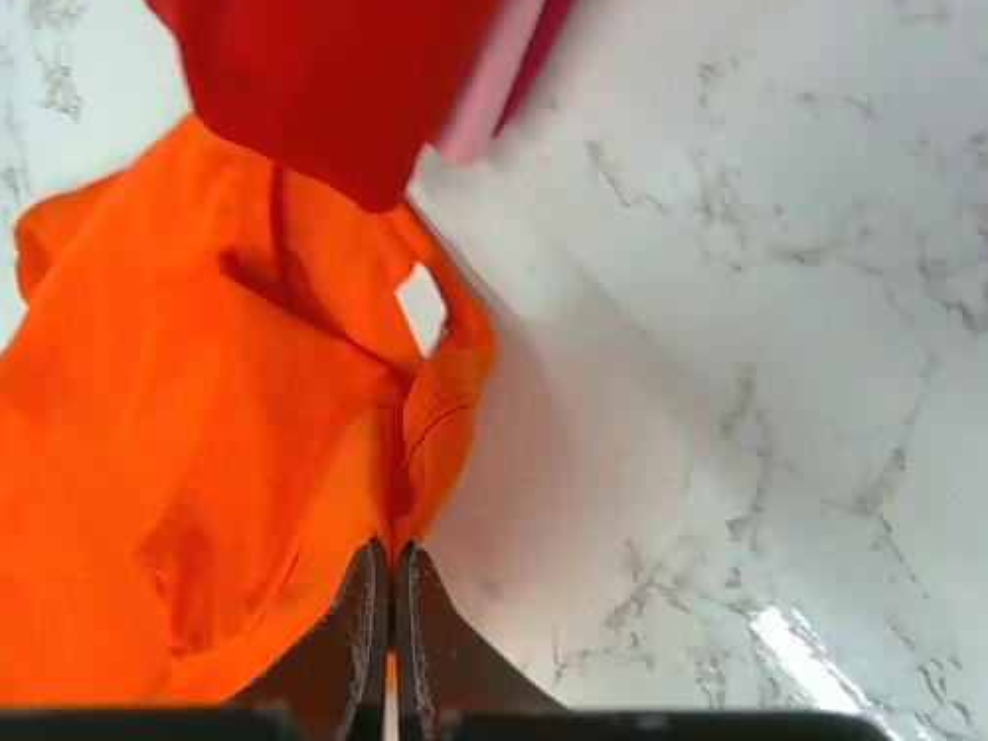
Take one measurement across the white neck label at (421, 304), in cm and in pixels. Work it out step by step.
Actual size: about 2.3 cm
Edges: (409, 274), (438, 342)
Size in pixels = sqrt((438 - 409)^2 + (342 - 274)^2) = 74 px
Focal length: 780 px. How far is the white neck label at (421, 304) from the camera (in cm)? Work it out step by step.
Distance = focal length * actual size / size in pixels = 780 * 2.3 / 74 = 24.2 cm
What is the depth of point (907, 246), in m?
0.151
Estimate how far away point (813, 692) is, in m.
0.170
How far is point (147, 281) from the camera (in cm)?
32.3
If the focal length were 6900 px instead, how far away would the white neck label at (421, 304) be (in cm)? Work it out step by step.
Distance = focal length * actual size / size in pixels = 6900 * 2.3 / 74 = 214.5 cm
